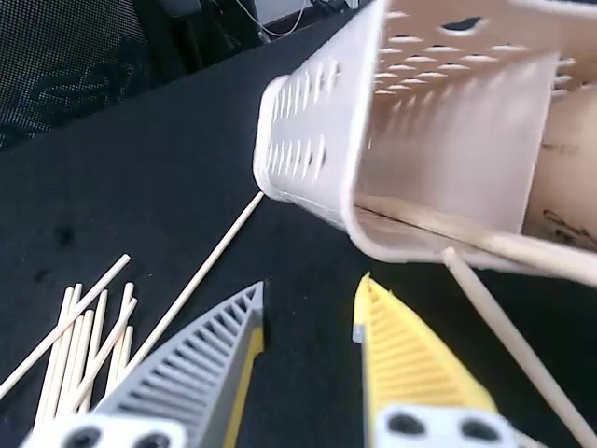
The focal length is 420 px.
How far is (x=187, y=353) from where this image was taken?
0.097 metres

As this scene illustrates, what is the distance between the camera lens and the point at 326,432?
8.76 inches

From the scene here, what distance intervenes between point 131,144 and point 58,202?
0.077 meters

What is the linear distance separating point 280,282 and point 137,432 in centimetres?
20.4

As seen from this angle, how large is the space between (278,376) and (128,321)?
0.107 meters

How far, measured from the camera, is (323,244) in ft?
0.936

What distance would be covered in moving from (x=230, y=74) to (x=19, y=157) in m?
0.210

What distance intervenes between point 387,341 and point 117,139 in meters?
0.346

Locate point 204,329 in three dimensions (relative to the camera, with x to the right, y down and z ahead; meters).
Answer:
(-0.021, 0.027, 0.105)

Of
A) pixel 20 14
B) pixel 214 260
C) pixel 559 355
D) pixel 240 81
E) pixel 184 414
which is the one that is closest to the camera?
pixel 184 414

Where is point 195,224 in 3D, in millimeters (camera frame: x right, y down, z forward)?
(-69, 4, 313)

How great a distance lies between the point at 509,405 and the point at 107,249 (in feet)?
0.898

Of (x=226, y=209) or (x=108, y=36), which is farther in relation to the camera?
(x=108, y=36)

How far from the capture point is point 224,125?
370mm

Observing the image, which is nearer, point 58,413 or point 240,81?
point 58,413

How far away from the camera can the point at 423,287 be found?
25.6 centimetres

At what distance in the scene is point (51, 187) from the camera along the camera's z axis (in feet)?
1.185

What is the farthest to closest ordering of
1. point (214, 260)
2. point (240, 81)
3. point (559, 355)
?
1. point (240, 81)
2. point (214, 260)
3. point (559, 355)

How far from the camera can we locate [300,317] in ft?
0.850

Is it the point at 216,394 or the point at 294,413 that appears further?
the point at 294,413

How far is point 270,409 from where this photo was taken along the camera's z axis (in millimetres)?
233

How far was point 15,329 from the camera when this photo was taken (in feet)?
0.947

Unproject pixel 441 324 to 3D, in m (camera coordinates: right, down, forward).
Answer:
(0.088, 0.060, 0.243)
